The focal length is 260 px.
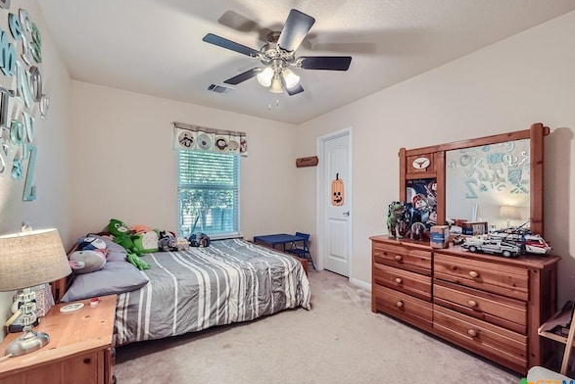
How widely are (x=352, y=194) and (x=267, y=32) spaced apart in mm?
2302

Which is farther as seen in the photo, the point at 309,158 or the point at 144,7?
the point at 309,158

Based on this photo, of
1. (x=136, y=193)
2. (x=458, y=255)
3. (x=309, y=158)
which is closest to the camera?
(x=458, y=255)

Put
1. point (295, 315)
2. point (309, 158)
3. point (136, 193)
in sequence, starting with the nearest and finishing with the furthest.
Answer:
point (295, 315), point (136, 193), point (309, 158)

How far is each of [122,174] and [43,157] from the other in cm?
151

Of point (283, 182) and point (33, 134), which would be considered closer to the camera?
point (33, 134)

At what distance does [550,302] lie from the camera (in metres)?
1.83

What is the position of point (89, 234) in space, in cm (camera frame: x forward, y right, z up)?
(305, -231, -50)

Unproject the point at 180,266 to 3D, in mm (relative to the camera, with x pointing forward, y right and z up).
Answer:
(2576, -1054, -742)

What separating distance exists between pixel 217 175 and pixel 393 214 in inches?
104

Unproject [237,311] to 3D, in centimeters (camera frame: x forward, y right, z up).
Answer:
(241, -46, -111)

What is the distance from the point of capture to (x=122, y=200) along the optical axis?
3381 millimetres

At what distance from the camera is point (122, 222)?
331 centimetres

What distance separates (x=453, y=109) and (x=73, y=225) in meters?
4.30

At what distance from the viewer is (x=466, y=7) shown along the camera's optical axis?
1831 mm

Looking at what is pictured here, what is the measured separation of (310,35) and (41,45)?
1.94 m

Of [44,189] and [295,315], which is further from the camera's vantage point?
[295,315]

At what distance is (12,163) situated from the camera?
1.29m

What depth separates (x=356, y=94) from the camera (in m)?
3.40

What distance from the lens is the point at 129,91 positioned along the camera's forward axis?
3415mm

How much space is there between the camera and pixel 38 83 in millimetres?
1725

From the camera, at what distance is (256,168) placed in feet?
14.5

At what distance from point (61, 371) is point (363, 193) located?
3.20 m
